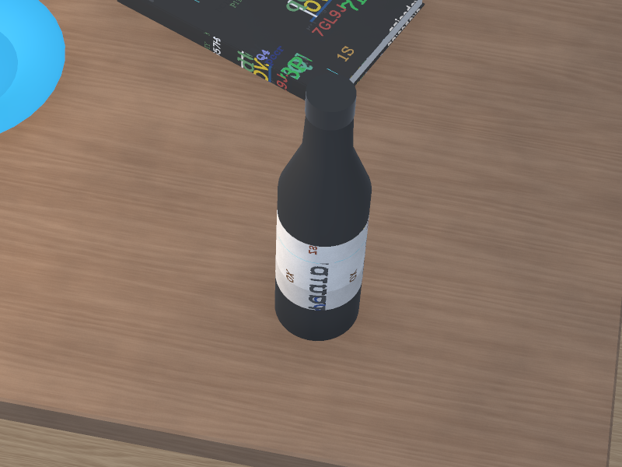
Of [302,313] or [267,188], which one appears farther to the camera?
[267,188]

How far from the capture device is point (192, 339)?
1089 mm

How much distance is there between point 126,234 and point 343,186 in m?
0.234

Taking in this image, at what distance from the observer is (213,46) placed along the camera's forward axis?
1.238m

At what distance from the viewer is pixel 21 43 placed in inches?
48.55

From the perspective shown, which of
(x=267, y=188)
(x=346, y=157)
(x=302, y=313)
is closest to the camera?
(x=346, y=157)

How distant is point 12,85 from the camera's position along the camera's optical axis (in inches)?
47.69

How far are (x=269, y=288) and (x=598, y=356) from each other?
236 mm

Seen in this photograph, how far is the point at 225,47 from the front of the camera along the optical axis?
1229 millimetres

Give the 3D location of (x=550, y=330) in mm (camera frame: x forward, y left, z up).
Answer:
(1103, -169, -68)

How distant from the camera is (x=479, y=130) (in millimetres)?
1207

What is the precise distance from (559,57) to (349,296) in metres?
0.317

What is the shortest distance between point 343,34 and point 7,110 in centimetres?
26.8

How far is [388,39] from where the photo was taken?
125.0 centimetres

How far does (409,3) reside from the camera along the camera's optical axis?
1.257m

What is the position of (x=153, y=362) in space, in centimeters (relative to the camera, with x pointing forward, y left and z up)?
(107.8, 10.8, -8.9)

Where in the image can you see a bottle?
[323, 218]

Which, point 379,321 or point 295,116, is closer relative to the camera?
point 379,321
